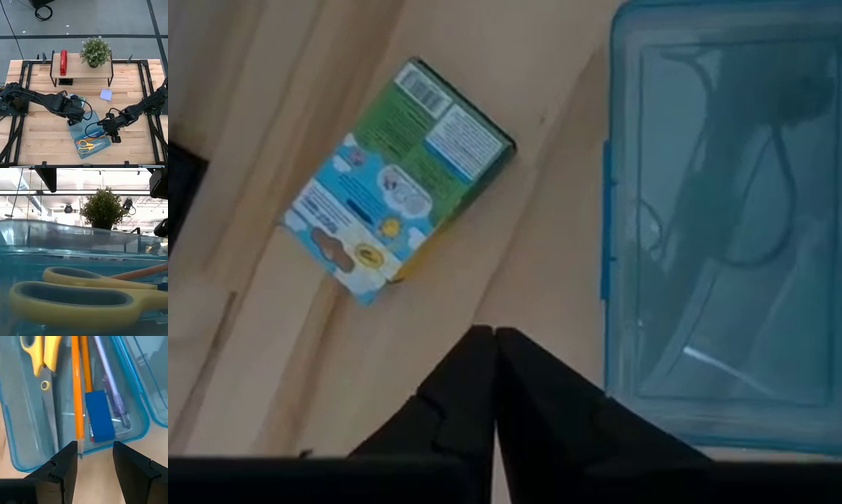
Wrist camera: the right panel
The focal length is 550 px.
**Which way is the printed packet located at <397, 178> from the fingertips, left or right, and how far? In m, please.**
That's 0.039 m to the left.

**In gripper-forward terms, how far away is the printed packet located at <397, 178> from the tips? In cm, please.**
Approx. 18.8 cm.

